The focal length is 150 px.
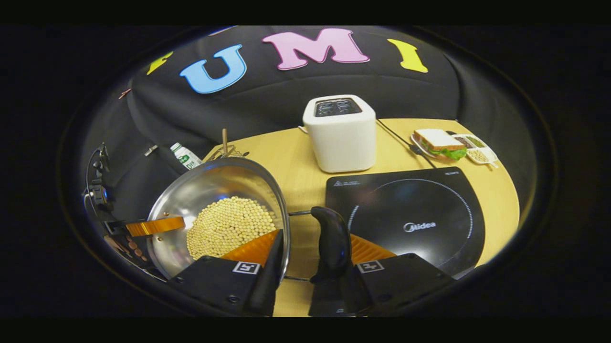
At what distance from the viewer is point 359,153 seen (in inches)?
10.06

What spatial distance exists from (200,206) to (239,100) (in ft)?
1.938

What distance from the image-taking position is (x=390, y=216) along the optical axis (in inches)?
7.00

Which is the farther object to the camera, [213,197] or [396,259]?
[213,197]

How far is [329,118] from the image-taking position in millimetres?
208

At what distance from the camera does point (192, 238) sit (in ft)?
0.575

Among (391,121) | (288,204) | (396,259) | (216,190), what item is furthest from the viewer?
(391,121)

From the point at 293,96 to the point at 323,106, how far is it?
366mm

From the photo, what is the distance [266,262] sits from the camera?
0.258ft

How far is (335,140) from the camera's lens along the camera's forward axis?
0.781ft

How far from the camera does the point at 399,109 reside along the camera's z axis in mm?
481

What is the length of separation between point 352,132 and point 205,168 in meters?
0.258

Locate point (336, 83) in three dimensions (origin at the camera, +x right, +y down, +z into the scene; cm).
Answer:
(12.6, -46.6, 43.3)

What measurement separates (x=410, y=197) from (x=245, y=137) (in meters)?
0.802

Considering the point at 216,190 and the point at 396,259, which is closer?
the point at 396,259

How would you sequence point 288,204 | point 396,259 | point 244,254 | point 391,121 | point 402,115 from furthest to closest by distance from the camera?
point 402,115 → point 391,121 → point 288,204 → point 244,254 → point 396,259

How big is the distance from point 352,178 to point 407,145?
24.0 cm

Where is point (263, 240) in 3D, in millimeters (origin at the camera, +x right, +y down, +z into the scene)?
(-37, 58, 113)

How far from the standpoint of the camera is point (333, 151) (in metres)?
0.262

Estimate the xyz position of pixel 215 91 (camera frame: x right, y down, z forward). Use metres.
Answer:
(-0.445, -0.513, 0.435)

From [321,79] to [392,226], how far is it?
1.997 ft

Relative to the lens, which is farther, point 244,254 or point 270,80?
point 270,80

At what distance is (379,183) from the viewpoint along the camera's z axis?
0.726 ft
